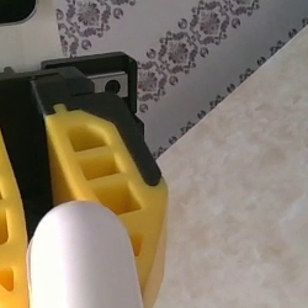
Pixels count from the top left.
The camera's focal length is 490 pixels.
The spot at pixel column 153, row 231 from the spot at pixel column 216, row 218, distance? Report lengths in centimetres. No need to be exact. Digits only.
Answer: 46
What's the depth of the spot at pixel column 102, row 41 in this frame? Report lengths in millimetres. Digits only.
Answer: 698
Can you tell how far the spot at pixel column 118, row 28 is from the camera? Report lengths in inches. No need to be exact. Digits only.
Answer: 27
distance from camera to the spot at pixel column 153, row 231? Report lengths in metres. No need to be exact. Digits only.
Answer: 0.12
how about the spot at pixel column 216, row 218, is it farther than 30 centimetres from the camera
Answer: yes
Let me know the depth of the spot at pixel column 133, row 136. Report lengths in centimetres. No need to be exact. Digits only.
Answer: 14
